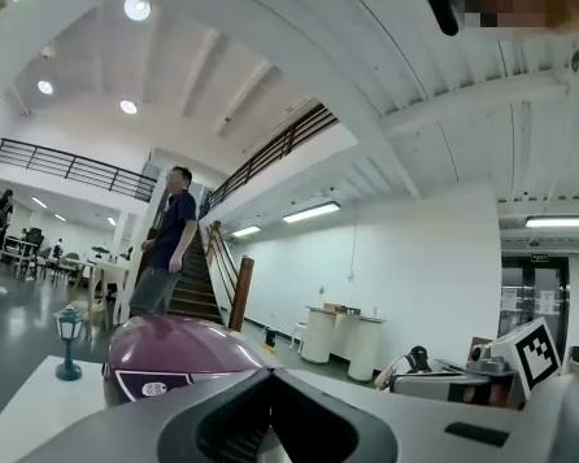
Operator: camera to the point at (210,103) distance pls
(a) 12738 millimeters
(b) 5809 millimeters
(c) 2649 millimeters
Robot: b
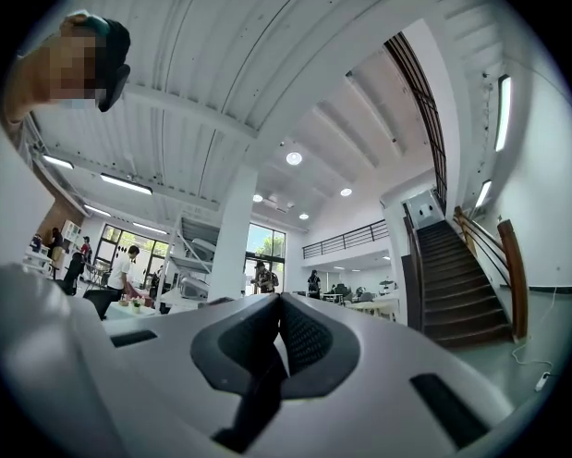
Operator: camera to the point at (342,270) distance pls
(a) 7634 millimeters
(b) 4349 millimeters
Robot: a
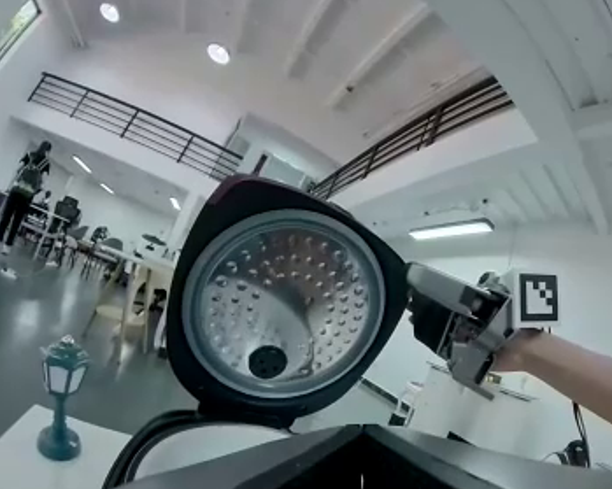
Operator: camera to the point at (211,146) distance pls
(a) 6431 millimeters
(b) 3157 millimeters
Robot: a
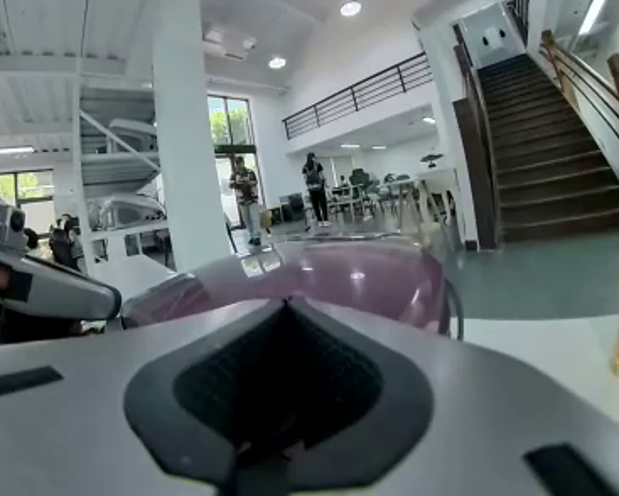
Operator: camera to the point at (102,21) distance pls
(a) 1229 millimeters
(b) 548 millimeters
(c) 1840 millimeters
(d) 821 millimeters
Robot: a
